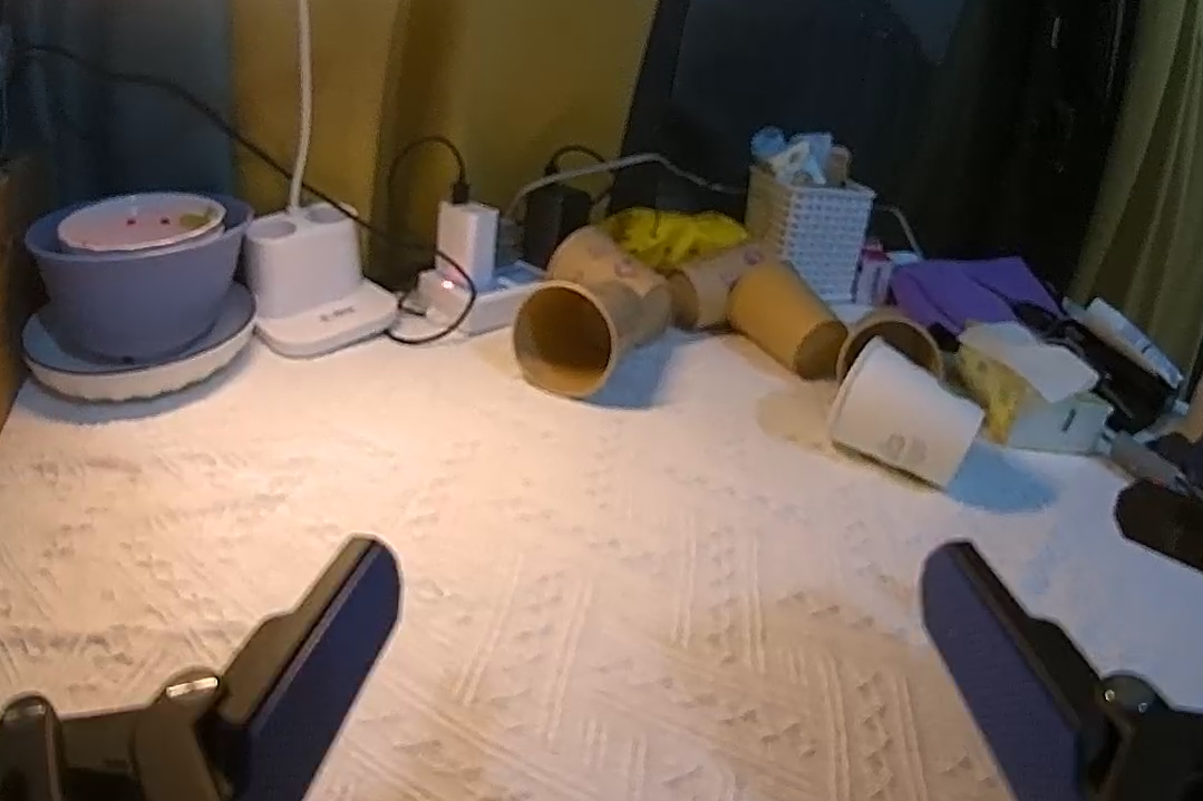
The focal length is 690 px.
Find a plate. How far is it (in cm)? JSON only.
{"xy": [68, 373], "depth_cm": 28.8}
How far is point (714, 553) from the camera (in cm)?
32.1
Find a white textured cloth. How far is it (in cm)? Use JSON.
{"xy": [657, 751], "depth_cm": 21.4}
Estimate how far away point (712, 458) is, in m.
0.398
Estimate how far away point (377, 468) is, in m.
0.332
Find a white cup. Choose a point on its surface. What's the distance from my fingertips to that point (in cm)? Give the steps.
Where the fingertips would meet: at (654, 542), depth ≈ 13.1 cm
White cup: at (892, 413), depth ≈ 38.4 cm
Ahead = object depth − fingertip depth = 38.4 − 13.1 = 25.3 cm
Right of the fingertips ≈ 13.9 cm
Down from the fingertips ≈ -0.6 cm
Distance = √(ahead² + right² + down²) = √(25.3² + 13.9² + (-0.6)²) = 28.9 cm
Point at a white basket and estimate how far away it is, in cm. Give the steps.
Position in the image: (817, 227)
Edges: (747, 225), (863, 246)
Apparent span = √((863 − 747)² + (246 − 225)²) = 118 px
Physical span ≈ 11.8 cm
Distance from the camera = focal length × physical span ÷ apparent span = 690 × 11.8 ÷ 118 = 69.0 cm
